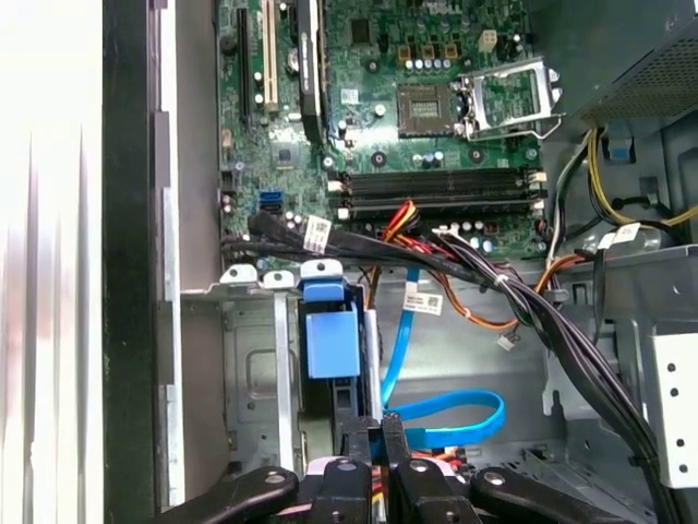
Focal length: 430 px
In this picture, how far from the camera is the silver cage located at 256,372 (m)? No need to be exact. 0.32 m.
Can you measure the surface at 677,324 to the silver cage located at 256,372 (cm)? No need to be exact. 26 cm.
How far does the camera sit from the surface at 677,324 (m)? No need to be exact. 0.21 m.
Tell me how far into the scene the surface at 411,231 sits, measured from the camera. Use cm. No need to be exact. 30 cm.
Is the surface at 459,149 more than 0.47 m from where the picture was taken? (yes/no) No.
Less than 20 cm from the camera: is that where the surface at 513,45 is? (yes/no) No.
